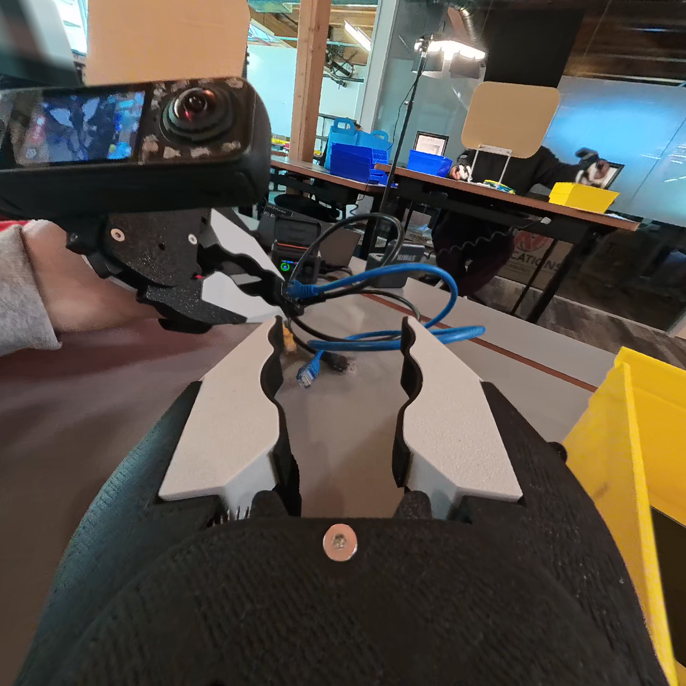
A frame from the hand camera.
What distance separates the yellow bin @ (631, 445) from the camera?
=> 14.0 centimetres
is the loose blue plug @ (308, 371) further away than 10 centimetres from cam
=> Yes
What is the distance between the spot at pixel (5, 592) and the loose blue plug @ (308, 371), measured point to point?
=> 19.0 centimetres
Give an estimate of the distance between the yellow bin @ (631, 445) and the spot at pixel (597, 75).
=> 397.4 centimetres
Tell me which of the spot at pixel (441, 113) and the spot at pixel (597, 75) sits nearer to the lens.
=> The spot at pixel (597, 75)
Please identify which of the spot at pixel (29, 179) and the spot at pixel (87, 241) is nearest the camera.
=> The spot at pixel (29, 179)
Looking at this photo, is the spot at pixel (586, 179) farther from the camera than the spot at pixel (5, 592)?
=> Yes
